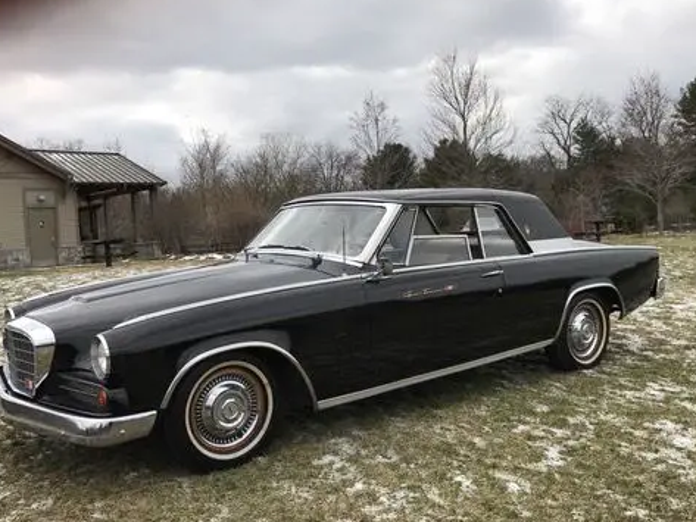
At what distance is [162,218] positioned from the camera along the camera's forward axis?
101 ft

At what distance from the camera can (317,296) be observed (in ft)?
13.5

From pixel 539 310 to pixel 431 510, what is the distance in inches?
97.5

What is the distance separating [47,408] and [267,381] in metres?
1.15

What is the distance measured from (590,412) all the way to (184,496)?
269cm

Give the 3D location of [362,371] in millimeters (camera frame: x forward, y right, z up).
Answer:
(4287, 90, -675)

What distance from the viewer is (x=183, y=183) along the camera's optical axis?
39388mm

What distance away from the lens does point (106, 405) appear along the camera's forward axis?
346 centimetres

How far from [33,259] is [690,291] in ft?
74.4

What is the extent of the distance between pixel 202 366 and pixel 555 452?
2028mm

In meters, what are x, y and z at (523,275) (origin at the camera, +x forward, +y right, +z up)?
(5.26, 1.32, -0.11)

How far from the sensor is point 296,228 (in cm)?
519

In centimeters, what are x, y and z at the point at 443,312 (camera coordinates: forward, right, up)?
(471, 64, -35)

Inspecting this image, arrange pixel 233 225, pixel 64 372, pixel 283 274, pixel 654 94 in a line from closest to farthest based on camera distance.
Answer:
1. pixel 64 372
2. pixel 283 274
3. pixel 233 225
4. pixel 654 94

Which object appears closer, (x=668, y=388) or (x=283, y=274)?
(x=283, y=274)

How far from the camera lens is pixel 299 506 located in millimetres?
3366

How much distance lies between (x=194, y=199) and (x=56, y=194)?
773 cm

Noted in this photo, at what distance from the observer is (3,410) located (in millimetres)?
3881

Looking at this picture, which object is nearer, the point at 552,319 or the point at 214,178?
the point at 552,319

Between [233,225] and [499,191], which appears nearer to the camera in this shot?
[499,191]

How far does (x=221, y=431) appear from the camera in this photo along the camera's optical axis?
381 cm

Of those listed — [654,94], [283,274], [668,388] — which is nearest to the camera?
[283,274]

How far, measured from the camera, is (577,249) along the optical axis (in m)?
5.87
